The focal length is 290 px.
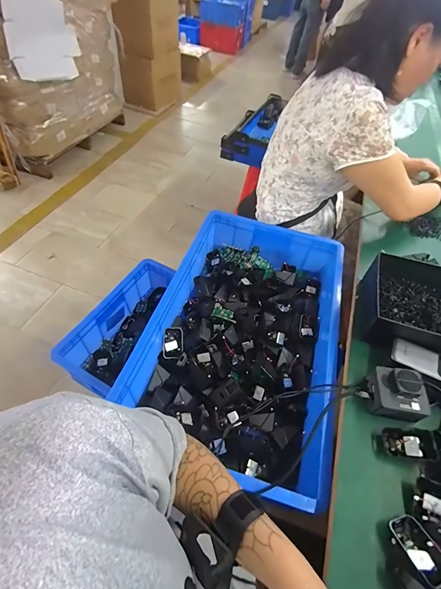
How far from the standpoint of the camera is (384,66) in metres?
0.62

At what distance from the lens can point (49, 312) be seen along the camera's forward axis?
1.47 m

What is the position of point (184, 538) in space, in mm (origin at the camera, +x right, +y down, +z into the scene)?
(-37, 255, 307)

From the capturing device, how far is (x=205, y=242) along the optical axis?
2.761 ft

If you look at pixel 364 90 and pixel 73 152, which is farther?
pixel 73 152

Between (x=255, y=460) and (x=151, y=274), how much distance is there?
60.8 cm

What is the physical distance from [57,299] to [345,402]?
143.9 centimetres

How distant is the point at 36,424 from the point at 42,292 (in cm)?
151.0

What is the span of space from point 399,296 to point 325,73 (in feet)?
1.81

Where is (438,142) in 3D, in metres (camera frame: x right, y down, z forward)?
(0.918, -0.641, 1.233)

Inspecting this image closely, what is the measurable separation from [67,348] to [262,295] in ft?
1.74

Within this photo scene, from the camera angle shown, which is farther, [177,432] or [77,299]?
[77,299]

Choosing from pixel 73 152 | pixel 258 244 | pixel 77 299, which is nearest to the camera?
pixel 258 244

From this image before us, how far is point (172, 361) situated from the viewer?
0.68 m

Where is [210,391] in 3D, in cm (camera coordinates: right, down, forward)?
(-2.2, 21.0, 63.8)

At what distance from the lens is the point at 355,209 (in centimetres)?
110.2

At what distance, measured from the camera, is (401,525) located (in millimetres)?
394

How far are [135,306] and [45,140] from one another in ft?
5.69

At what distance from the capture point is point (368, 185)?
2.343 feet

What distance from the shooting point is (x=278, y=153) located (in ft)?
2.67

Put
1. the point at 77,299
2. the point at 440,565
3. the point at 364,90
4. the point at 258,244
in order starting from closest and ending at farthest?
1. the point at 440,565
2. the point at 364,90
3. the point at 258,244
4. the point at 77,299

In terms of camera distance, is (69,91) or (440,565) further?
(69,91)

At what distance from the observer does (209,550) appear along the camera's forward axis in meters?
0.28
